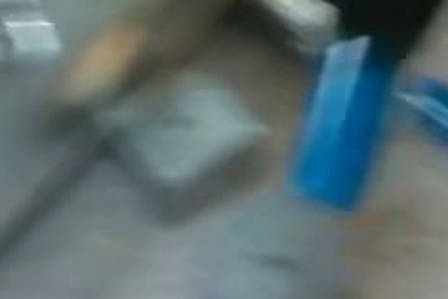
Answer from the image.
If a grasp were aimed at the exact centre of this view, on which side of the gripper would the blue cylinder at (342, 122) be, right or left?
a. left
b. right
b
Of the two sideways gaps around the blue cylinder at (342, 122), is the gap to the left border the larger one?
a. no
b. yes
b
